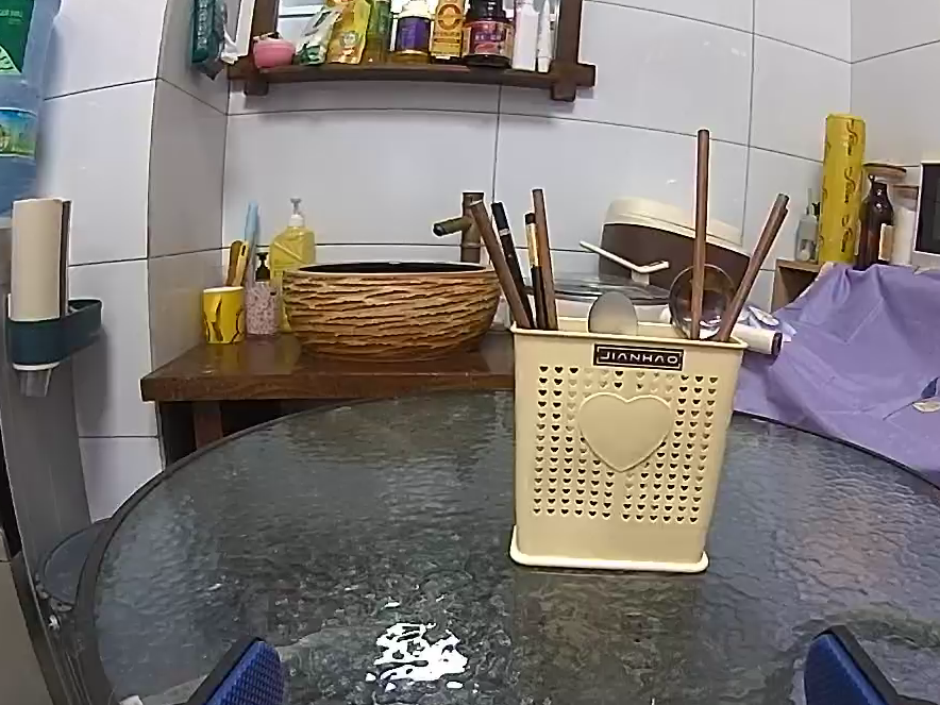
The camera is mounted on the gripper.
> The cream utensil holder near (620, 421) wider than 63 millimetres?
Yes.
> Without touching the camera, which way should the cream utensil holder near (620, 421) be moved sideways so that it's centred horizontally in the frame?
Left.
